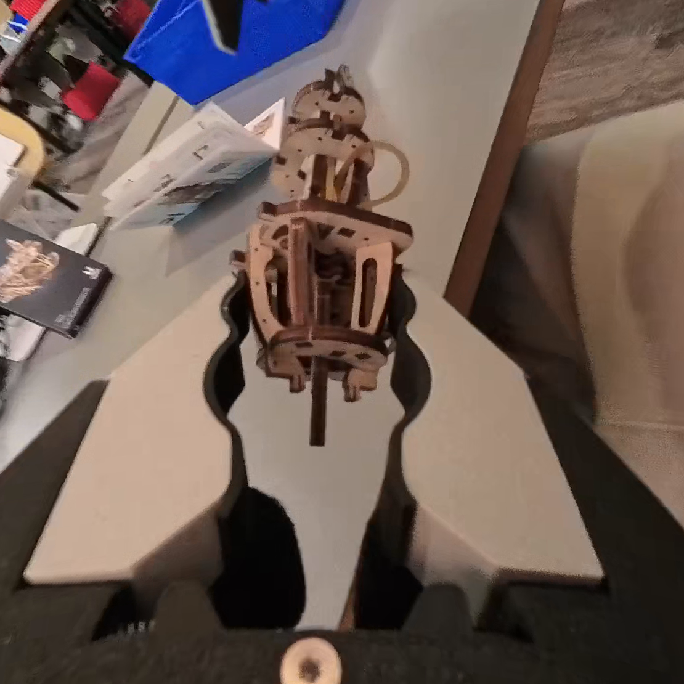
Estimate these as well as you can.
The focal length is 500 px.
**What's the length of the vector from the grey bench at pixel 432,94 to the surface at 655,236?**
About 18.9 centimetres, straight-line.

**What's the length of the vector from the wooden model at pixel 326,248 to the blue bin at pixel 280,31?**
About 51.3 centimetres, straight-line.

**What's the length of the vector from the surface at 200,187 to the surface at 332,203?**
About 38.5 centimetres, straight-line.

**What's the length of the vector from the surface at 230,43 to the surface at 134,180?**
About 35.3 centimetres, straight-line.

